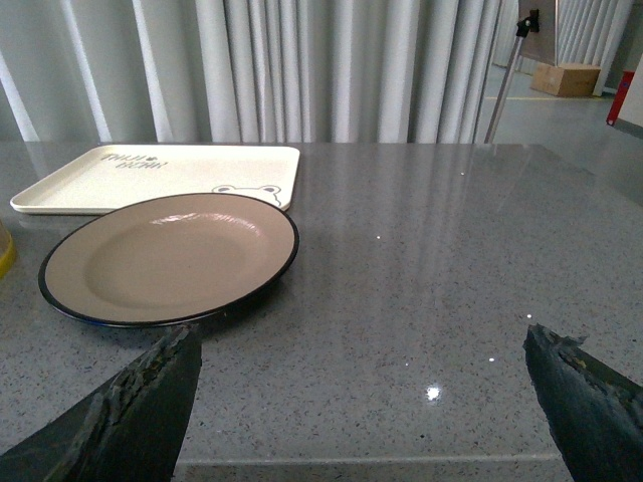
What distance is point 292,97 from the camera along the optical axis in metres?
0.76

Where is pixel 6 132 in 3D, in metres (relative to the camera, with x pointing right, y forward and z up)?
(-0.650, 0.816, 0.235)

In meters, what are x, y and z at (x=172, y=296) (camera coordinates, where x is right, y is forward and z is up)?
(-0.132, 0.351, -0.045)

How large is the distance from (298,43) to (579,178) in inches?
21.17

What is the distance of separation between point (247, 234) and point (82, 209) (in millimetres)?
257

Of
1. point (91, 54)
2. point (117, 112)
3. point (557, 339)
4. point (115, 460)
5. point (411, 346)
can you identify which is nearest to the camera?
point (115, 460)

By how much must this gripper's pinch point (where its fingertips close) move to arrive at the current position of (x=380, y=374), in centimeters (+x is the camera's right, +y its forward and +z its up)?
(3.5, 19.6, -7.3)

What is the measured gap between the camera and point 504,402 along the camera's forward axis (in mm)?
275

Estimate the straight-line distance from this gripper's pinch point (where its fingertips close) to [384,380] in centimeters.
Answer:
20.8

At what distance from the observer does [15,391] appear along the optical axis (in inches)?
11.03

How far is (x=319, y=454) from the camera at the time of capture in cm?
24.1

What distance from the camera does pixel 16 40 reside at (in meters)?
0.72

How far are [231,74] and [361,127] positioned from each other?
272 millimetres

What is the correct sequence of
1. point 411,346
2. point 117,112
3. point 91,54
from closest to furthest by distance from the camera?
point 411,346 → point 91,54 → point 117,112

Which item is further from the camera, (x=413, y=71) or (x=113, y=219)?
(x=413, y=71)

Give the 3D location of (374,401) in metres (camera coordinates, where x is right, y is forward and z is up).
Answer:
(0.036, 0.275, -0.107)

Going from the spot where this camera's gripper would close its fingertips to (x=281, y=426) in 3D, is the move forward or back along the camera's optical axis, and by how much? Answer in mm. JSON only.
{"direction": "forward", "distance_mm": 157}

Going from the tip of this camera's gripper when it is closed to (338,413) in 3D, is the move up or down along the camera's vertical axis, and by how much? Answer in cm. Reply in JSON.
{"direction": "down", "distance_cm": 8.9}

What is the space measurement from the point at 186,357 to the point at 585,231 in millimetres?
546

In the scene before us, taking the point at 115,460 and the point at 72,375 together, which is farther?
the point at 72,375

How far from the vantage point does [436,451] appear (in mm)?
243

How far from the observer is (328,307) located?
36.4cm

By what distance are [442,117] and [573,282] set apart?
0.50 m

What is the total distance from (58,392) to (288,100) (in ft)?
2.06

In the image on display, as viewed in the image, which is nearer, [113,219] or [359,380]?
[359,380]

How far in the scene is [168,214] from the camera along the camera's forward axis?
44.9 cm

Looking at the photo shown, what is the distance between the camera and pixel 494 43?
71.4 cm
